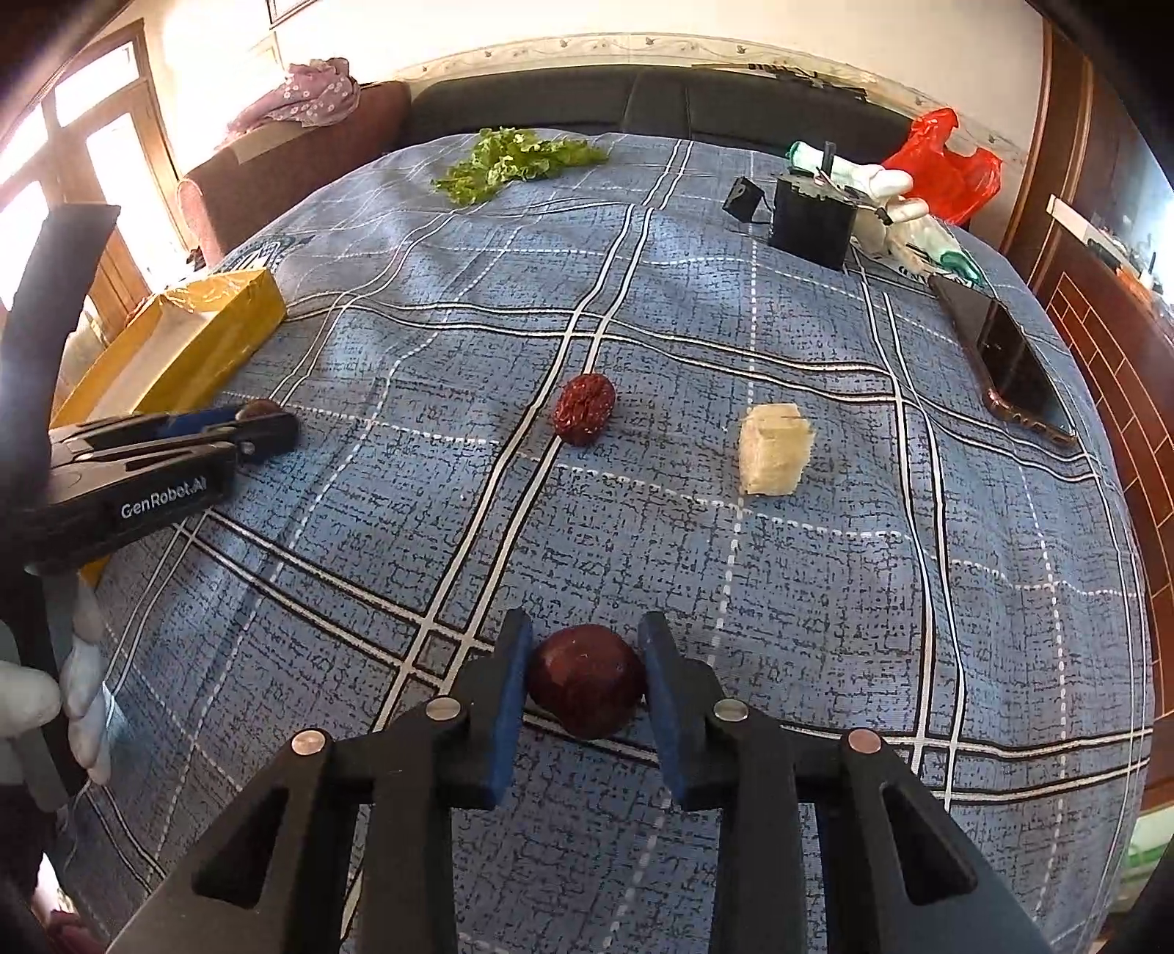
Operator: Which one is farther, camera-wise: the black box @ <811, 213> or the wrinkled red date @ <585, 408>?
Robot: The black box is the farther one.
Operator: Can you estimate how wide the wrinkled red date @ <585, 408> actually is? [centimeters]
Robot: I'd put it at 2.0 centimeters.
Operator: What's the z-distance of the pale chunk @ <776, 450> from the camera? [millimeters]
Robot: Estimated at 132 millimeters.
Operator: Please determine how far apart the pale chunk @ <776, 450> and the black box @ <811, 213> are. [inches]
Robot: ~7.8 inches
